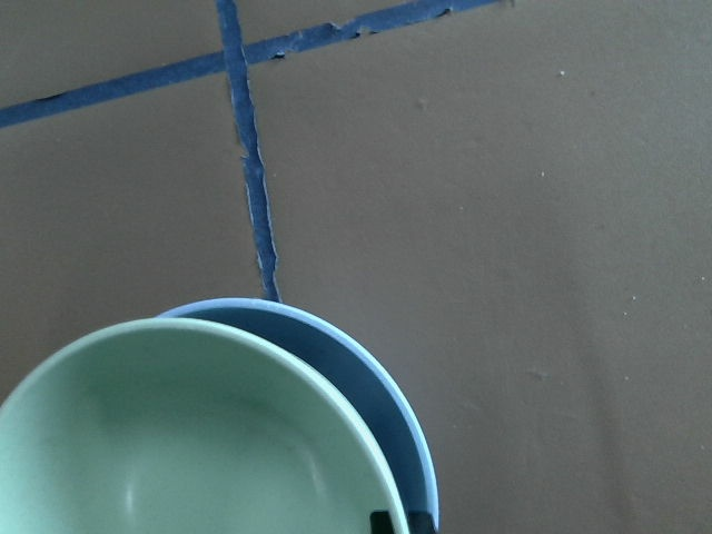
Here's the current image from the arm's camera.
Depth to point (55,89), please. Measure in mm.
~254 mm
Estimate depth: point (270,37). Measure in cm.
~23.8 cm
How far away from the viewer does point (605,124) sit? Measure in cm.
~21.5 cm
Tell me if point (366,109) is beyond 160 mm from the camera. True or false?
true
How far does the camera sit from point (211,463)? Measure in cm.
~18.7 cm
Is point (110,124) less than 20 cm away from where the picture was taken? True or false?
false
